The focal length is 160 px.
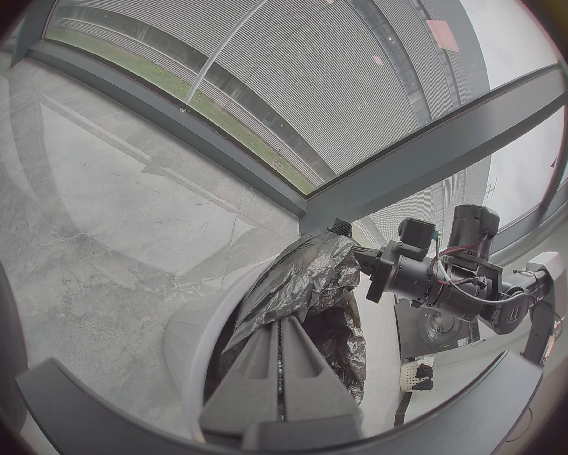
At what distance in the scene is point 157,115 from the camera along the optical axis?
0.311 m

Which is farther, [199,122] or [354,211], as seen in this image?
[354,211]

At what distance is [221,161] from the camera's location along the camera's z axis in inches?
17.71

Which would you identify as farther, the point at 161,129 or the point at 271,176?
the point at 271,176

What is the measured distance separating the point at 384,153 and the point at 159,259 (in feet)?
2.296

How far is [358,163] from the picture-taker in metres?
0.545

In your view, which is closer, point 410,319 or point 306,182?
point 306,182

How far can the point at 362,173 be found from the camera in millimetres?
528

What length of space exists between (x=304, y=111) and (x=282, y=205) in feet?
1.080

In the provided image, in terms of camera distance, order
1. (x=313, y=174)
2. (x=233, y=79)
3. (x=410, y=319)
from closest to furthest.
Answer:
(x=233, y=79)
(x=313, y=174)
(x=410, y=319)

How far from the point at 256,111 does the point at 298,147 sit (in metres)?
0.174

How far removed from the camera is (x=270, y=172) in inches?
22.27

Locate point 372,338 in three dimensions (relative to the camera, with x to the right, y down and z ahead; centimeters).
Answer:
(54.9, 67.7, 82.8)

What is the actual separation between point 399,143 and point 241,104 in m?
0.520

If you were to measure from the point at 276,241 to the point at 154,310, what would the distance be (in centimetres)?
37.4

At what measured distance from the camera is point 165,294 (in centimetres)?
24.2

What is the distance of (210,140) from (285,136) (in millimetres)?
230

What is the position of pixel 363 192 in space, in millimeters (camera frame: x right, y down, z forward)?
(256, -112, 498)

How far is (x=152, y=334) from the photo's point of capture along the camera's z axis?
0.646 ft

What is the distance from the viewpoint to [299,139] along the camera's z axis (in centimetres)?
48.8

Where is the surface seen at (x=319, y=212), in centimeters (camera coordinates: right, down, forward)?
(13.2, -5.5, 60.2)

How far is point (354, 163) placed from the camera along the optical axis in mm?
554

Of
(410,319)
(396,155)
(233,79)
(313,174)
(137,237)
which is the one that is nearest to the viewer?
(137,237)
